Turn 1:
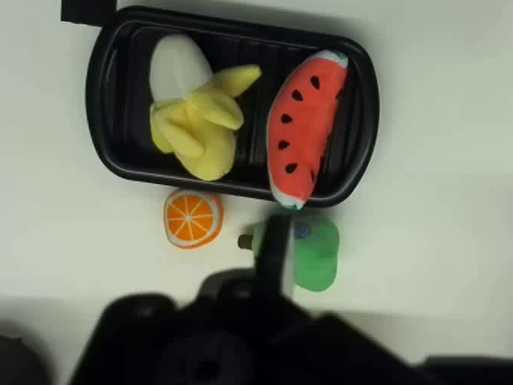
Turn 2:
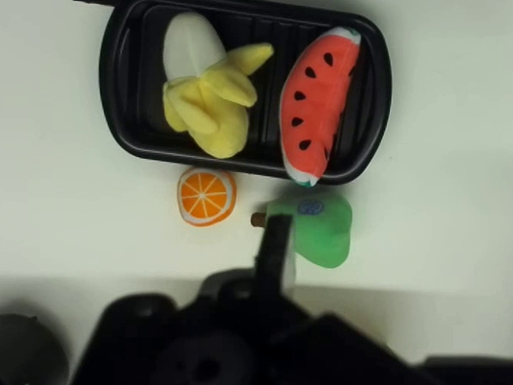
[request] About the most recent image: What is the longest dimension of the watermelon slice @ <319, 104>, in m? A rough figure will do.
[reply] It's about 0.13 metres long.
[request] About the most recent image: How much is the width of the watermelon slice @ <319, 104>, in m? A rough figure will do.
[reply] Roughly 0.06 metres.
